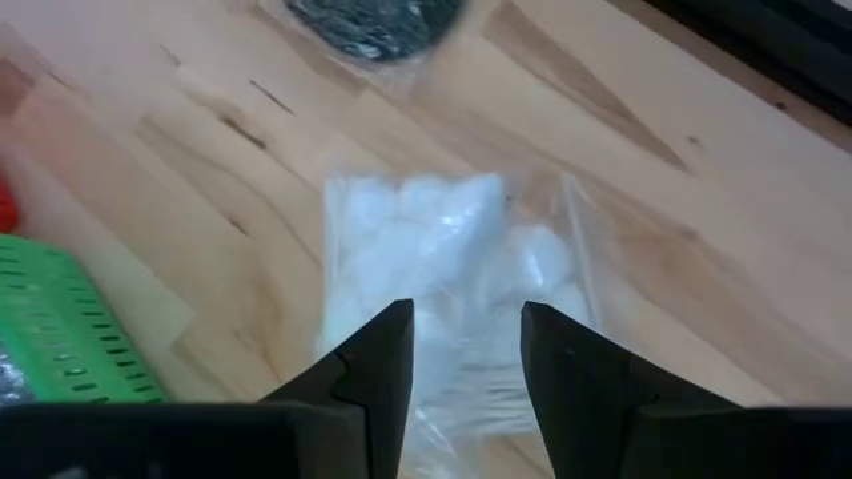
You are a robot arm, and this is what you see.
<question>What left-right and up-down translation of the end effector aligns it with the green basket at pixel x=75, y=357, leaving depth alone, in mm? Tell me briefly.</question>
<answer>Go 147 mm left and 44 mm down.</answer>
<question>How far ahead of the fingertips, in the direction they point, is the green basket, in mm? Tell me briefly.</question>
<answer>Around 43 mm forward.</answer>
